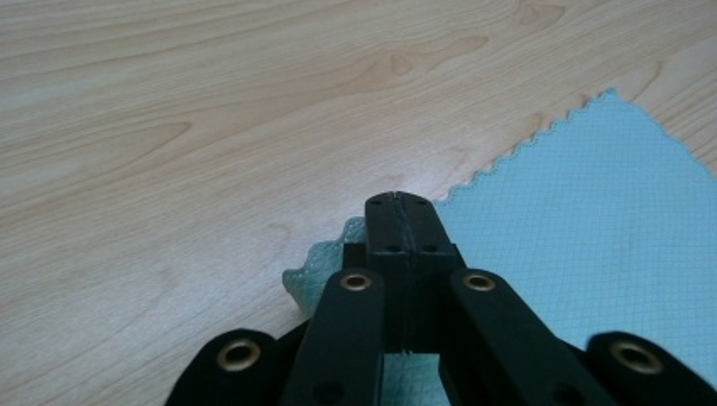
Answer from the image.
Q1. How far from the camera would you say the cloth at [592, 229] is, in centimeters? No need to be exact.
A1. 15 centimeters

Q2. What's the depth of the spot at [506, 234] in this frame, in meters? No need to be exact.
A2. 0.14 meters

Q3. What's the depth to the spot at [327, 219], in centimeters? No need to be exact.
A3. 14 centimeters

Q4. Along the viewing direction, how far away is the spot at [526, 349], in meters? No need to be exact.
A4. 0.06 meters

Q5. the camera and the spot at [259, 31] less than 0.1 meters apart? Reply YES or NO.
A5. NO

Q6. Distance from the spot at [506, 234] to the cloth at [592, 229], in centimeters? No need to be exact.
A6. 4 centimeters

